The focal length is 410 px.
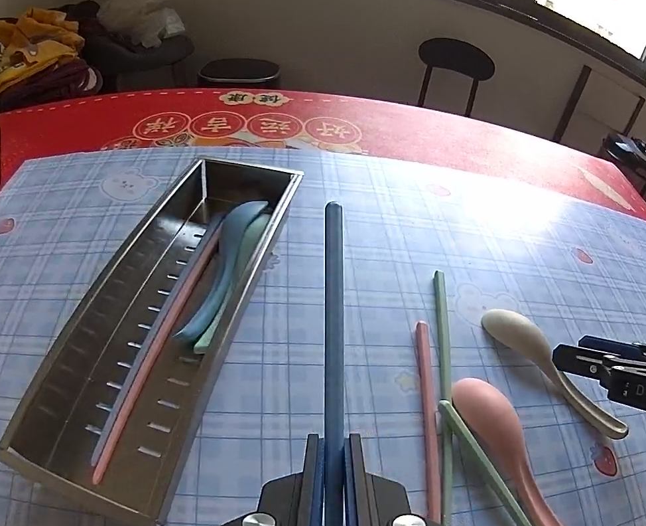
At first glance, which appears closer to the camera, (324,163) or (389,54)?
(324,163)

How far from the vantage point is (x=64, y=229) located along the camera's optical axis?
31.8 centimetres

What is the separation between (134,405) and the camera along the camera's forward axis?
0.693ft

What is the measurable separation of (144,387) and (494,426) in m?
0.214

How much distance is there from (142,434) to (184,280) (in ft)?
0.377

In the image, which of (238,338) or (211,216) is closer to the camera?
(238,338)

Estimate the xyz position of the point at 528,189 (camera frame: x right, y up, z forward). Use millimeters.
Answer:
(266, 106, 486)

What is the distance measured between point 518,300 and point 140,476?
31.4 centimetres

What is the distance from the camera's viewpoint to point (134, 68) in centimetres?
88.6

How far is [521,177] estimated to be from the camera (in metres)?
0.508

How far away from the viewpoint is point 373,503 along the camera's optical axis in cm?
7.8

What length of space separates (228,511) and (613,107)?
1840 mm

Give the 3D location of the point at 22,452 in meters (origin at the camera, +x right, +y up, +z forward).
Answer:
(-0.159, -0.089, 0.152)

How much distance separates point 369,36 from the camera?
1.154m

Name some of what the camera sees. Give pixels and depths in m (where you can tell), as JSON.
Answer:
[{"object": "pink chopstick", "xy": [426, 404], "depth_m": 0.235}, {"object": "blue chopstick", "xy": [333, 323]}, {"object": "blue checked tablecloth", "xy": [567, 244], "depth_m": 0.409}, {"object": "blue spoon", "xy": [222, 270], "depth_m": 0.282}, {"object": "pink spoon", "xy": [501, 430], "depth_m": 0.215}, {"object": "steel utensil tray", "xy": [83, 430], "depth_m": 0.194}]

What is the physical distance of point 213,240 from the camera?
31.3 cm

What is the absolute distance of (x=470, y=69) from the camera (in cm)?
114.5

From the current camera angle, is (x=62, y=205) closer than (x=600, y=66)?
Yes
